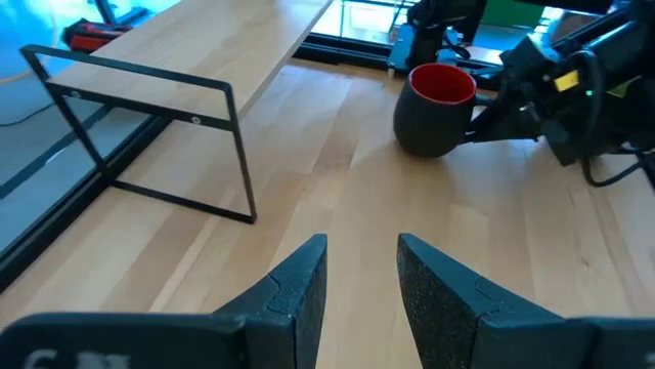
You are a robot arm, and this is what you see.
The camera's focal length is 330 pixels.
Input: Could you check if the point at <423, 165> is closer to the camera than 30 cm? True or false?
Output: False.
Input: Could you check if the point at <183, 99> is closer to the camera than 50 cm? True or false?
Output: True.
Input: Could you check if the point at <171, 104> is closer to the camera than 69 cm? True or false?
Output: True.
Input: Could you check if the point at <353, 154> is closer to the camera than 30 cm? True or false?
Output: False.
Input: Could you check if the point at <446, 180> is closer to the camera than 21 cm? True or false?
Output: False.
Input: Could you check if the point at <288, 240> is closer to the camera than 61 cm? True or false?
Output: True.
